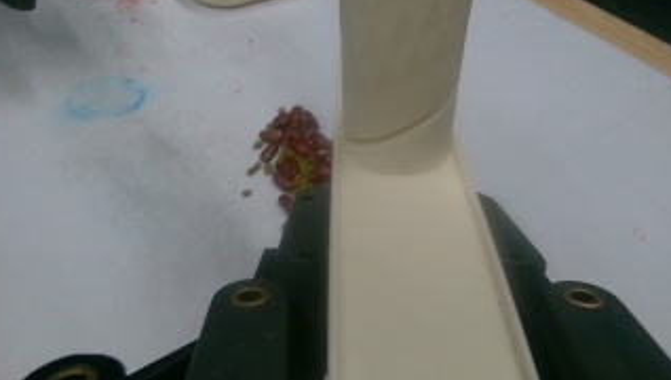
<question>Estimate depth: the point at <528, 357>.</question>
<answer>65 mm from the camera.</answer>
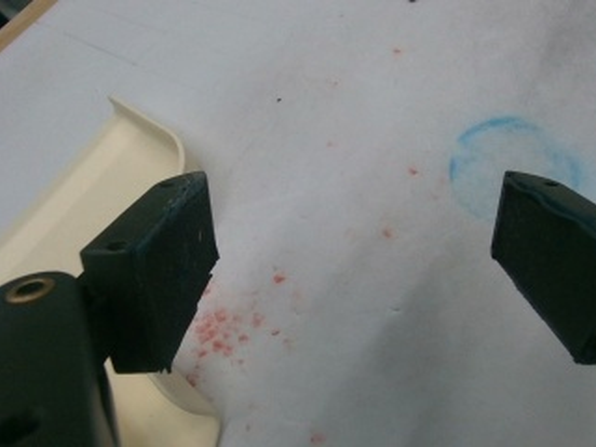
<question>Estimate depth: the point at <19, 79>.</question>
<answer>317 mm from the camera.</answer>
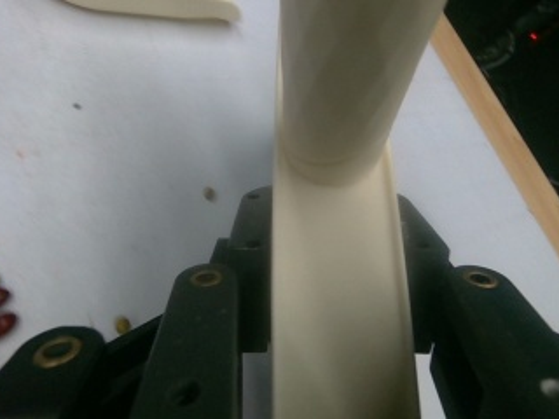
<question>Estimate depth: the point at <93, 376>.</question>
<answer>57 mm from the camera.</answer>
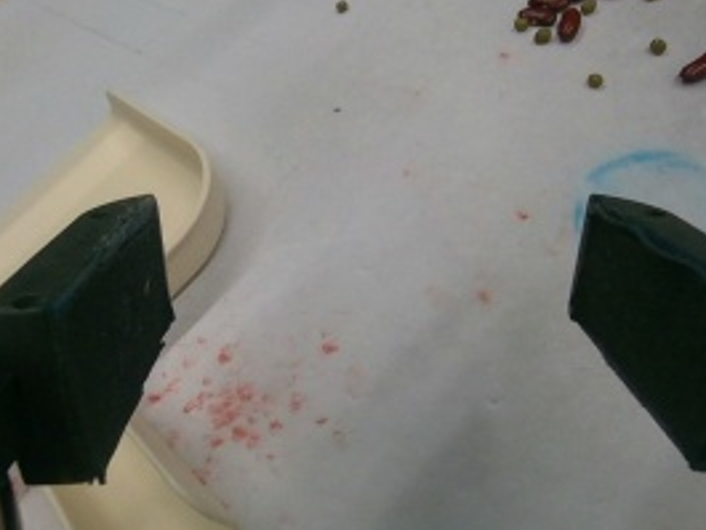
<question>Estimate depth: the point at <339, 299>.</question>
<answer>174 mm from the camera.</answer>
